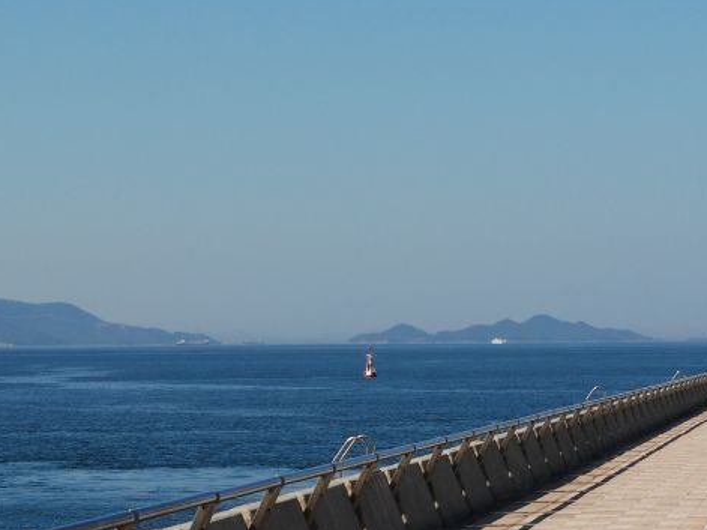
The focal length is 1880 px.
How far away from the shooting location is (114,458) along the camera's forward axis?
77.6m

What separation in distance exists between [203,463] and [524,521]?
49.3 m

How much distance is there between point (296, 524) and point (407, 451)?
13.0 feet

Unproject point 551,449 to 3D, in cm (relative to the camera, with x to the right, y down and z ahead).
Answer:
(356, 332, 3381)

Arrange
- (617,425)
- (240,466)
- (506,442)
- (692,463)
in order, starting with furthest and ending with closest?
(240,466)
(617,425)
(692,463)
(506,442)

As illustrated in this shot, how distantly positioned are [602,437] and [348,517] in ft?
69.8

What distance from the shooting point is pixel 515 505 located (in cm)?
2780

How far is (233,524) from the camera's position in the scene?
16340 mm

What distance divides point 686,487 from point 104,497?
31.5 meters

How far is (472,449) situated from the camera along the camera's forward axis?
27.2 m

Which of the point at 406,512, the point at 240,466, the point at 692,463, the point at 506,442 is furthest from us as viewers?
the point at 240,466

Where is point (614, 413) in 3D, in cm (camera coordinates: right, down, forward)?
(605, 344, 4363)

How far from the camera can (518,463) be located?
99.5 feet

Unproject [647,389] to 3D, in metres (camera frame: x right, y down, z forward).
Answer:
(8.10, 3.44, 51.95)

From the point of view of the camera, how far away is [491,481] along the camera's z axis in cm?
2808

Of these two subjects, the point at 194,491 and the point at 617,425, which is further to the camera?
the point at 194,491

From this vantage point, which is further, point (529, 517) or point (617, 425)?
point (617, 425)

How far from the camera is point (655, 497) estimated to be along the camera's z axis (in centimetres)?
2845

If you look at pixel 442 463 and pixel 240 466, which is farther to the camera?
pixel 240 466

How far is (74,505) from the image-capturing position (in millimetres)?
56561

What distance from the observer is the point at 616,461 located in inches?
1475

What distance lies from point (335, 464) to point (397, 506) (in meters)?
3.65

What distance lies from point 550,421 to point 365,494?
47.2 feet
